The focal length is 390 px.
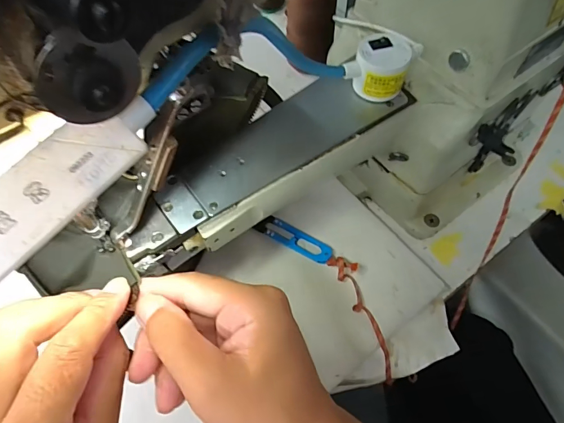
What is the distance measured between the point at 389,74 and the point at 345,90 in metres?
0.04

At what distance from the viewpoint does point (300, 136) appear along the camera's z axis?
0.28m

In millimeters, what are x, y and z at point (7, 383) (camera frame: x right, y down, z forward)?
(-113, 71, 158)

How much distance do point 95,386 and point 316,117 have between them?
0.21 meters

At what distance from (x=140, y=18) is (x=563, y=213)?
46.3cm

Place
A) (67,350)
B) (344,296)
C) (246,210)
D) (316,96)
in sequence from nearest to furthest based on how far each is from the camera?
(67,350) → (246,210) → (316,96) → (344,296)

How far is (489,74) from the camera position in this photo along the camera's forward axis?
265 millimetres

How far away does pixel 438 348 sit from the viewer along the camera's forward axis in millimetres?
363

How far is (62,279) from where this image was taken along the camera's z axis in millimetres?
236

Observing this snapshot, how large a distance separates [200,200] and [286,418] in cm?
13.5

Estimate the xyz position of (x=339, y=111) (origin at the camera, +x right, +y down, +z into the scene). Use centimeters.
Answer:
(4.1, -7.1, 28.0)

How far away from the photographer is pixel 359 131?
0.902 feet

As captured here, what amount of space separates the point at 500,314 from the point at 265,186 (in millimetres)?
526

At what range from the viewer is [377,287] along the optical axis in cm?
35.3

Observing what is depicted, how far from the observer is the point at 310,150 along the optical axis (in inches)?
10.59

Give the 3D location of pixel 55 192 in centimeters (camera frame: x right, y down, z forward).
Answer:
(-7.2, -0.6, 12.4)

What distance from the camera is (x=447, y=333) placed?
0.37m

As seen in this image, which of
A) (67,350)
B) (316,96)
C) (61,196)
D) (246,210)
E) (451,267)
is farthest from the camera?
(451,267)

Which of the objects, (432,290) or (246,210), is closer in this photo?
(246,210)

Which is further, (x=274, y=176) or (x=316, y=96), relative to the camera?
(x=316, y=96)

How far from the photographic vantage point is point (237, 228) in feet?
0.88

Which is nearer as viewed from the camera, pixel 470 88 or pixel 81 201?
pixel 81 201

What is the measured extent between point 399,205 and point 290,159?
6.98 inches
